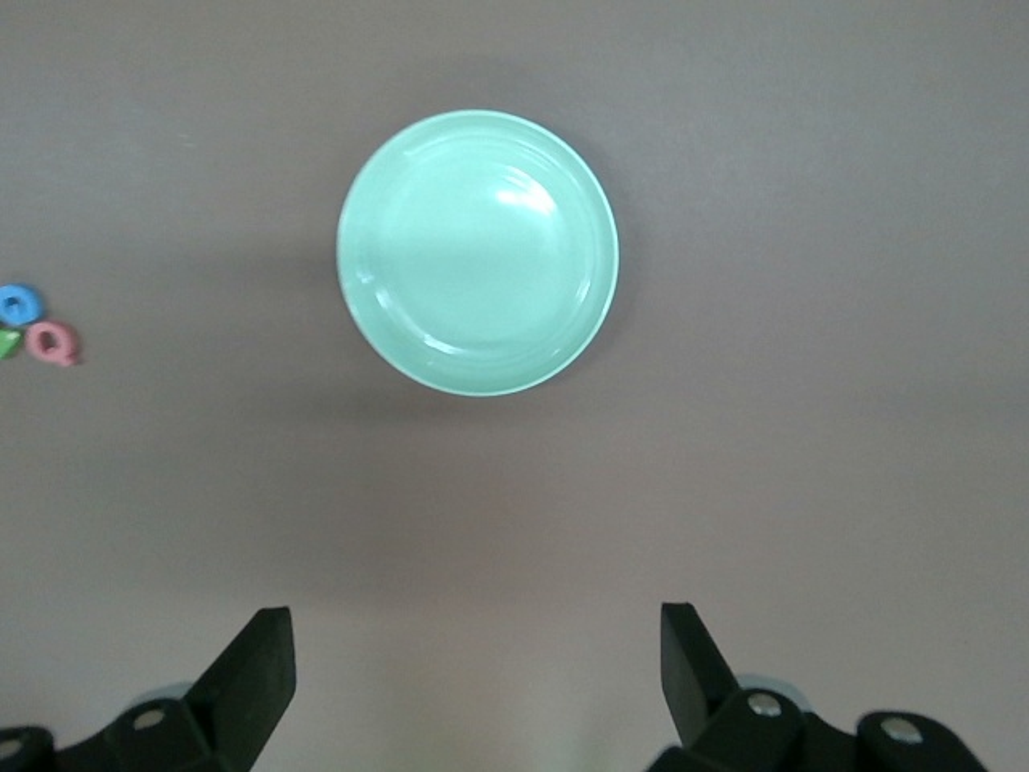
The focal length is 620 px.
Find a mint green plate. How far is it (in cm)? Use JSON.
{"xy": [476, 248], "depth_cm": 46.0}
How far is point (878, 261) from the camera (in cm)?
45.0
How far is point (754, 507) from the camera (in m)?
0.510
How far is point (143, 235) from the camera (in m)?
0.468
